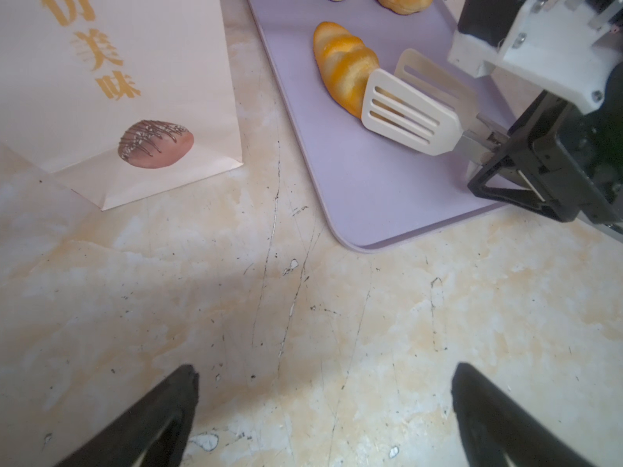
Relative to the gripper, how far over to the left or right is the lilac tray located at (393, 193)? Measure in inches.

2.7 in right.

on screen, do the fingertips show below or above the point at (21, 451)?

Above.

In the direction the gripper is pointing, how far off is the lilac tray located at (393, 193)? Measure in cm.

Around 17.7 cm.

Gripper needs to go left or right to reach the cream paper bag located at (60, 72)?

Left.

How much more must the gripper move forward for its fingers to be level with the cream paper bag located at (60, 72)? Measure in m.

Around 0.068 m.

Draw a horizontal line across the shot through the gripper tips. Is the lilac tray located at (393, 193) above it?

Yes.

